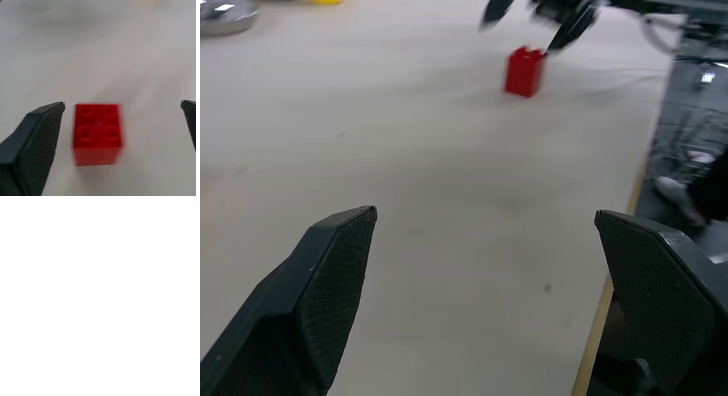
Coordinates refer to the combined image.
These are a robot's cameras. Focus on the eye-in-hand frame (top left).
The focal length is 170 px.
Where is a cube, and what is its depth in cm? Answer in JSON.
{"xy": [97, 133], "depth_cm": 11.2}
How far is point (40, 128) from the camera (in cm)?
7.0
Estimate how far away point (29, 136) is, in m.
0.06
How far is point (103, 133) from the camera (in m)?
0.11
